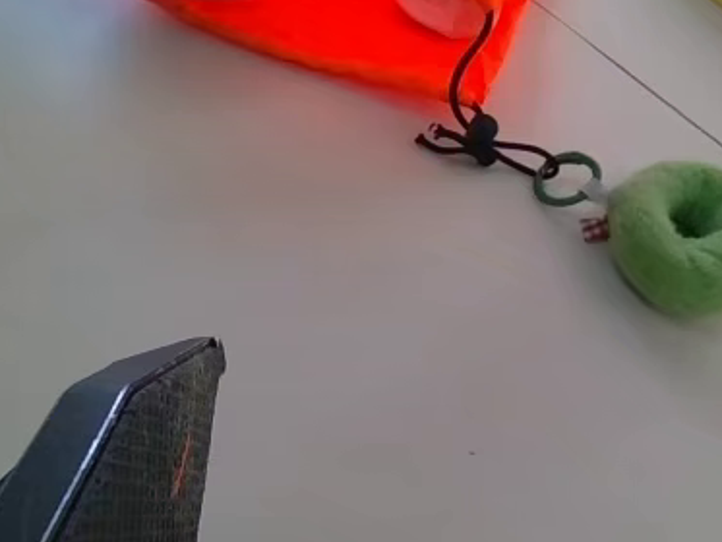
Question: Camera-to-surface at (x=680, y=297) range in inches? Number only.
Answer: 8.7

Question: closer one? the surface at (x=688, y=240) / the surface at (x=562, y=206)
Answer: surface at (x=688, y=240)

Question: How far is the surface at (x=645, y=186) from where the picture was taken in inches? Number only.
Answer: 9.6

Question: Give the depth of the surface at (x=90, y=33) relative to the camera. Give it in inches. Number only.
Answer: 10.7

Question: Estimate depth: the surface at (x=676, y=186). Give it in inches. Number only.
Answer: 9.8

